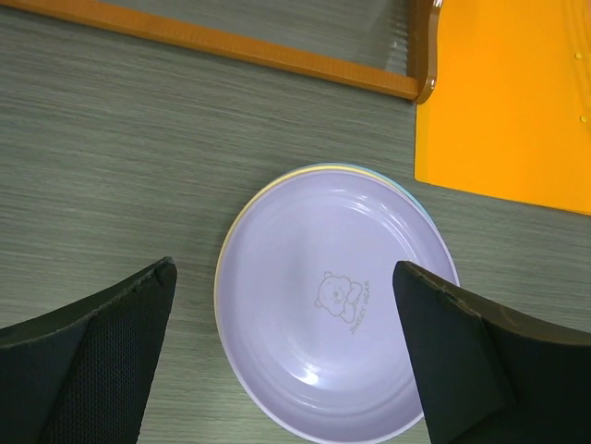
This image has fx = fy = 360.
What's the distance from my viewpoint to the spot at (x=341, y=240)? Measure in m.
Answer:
0.311 m
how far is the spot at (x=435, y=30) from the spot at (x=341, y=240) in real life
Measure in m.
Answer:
0.235 m
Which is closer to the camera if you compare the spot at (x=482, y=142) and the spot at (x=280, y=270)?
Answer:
the spot at (x=280, y=270)
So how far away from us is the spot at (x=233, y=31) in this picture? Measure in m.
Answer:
0.353 m
